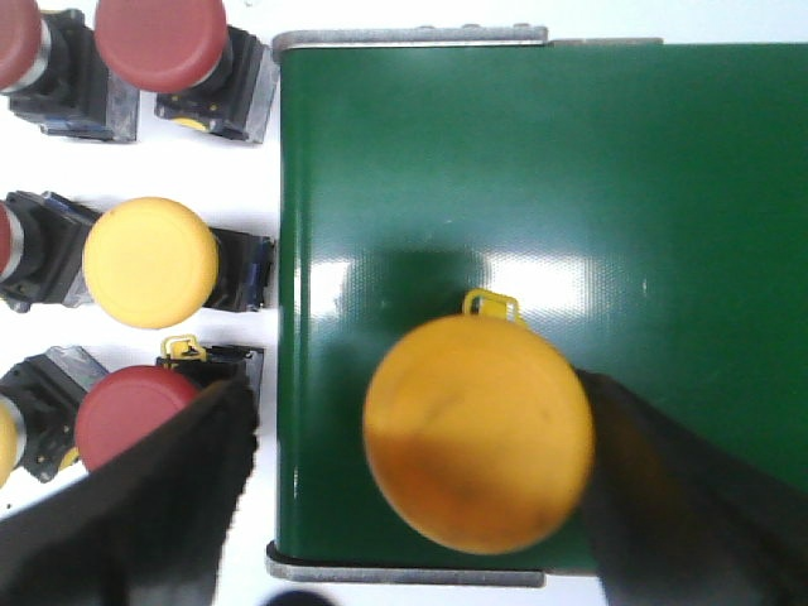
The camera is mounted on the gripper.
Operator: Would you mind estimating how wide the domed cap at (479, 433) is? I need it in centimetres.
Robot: 4
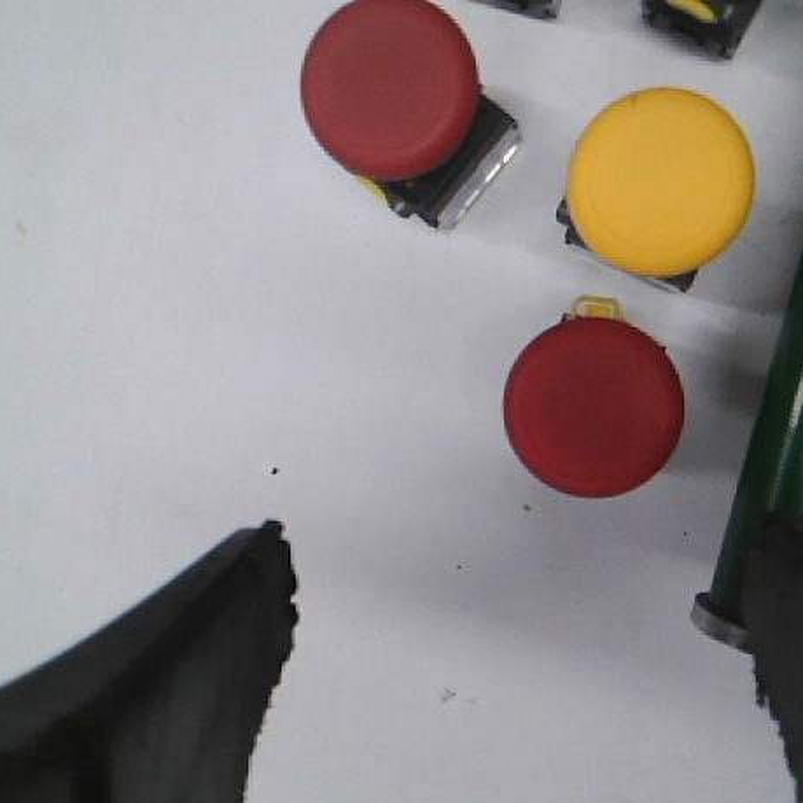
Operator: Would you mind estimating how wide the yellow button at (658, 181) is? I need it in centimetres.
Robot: 4
